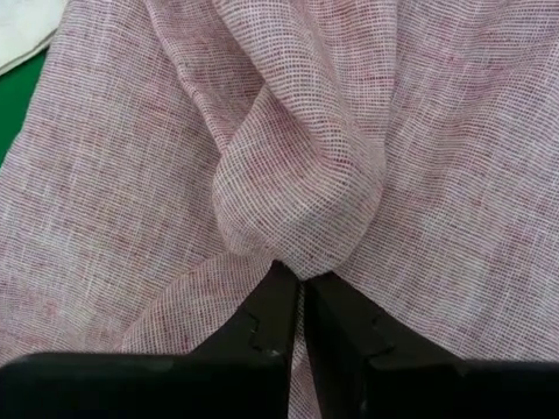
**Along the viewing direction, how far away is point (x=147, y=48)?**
Somewhere near 14.3cm.

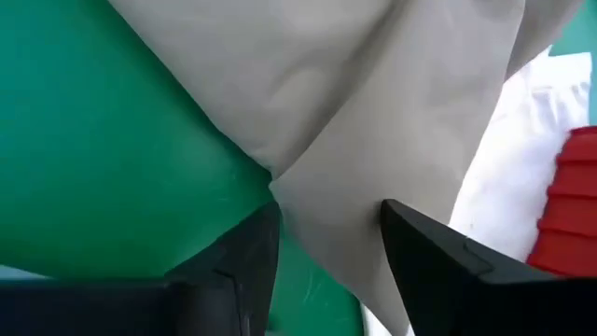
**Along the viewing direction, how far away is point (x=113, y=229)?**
Somewhere near 12.2cm.

